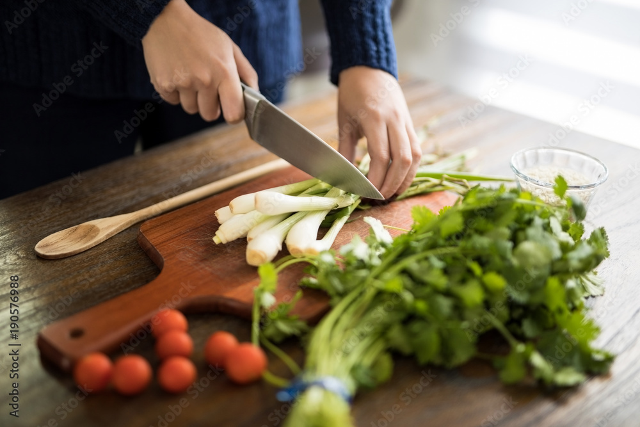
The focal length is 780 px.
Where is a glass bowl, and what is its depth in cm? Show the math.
Location: (554, 165)
Opposite edges: (511, 165), (605, 178)
Size in pixels = √((605 − 511)² + (178 − 165)²) = 95 px
Actual size ≈ 9.5 cm
Distance = focal length × actual size / size in pixels = 780 × 9.5 / 95 = 78.0 cm
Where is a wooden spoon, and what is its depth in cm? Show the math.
Location: (123, 222)
Opposite edges: (37, 253), (285, 161)
Size in pixels = √((285 − 37)² + (253 − 161)²) = 265 px
Actual size ≈ 24.9 cm
Distance = focal length × actual size / size in pixels = 780 × 24.9 / 265 = 73.3 cm
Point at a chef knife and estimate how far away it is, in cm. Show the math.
Location: (301, 146)
Opposite edges: (242, 89), (382, 198)
Size in pixels = √((382 − 242)² + (198 − 89)²) = 177 px
Actual size ≈ 16.8 cm
Distance = focal length × actual size / size in pixels = 780 × 16.8 / 177 = 74.0 cm
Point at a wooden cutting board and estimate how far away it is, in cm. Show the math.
Location: (201, 272)
Opposite edges: (38, 339), (454, 195)
Size in pixels = √((454 − 38)² + (339 − 195)²) = 440 px
Actual size ≈ 37.8 cm
Distance = focal length × actual size / size in pixels = 780 × 37.8 / 440 = 67.0 cm
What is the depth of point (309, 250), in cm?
68.2
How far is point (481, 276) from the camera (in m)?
0.606
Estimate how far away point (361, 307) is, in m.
0.614
